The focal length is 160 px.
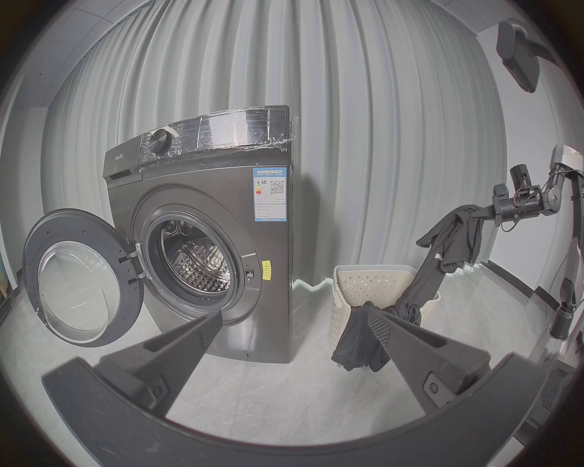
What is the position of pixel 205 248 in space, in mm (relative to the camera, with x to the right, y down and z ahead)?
(-410, 74, 696)

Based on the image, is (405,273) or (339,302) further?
(405,273)

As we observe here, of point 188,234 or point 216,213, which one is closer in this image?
point 216,213

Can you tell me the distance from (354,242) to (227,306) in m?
0.78

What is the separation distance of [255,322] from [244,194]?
0.37 metres

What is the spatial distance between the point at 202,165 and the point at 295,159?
60.3 centimetres

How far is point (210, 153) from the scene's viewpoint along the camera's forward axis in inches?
11.06

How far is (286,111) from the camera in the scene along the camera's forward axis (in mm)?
262

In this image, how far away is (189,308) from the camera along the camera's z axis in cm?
44.1

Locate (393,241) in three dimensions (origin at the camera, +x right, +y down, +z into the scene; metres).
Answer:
(0.695, 0.060, 0.964)

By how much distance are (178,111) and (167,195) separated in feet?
2.60

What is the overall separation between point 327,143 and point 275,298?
754 millimetres

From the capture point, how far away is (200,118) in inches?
10.36

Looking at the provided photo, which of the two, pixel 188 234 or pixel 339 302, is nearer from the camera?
pixel 339 302

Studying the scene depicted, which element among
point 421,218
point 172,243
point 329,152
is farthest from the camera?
point 421,218

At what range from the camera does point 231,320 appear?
44.3 centimetres

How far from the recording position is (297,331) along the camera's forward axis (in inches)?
27.68

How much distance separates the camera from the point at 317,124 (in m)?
0.72

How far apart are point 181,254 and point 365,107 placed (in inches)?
47.36

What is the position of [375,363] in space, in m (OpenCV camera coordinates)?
(0.293, 0.455, 0.411)

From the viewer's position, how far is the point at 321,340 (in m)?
0.65

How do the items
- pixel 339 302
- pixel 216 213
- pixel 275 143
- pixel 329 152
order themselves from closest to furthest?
pixel 275 143, pixel 216 213, pixel 339 302, pixel 329 152

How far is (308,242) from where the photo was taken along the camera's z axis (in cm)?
93.9
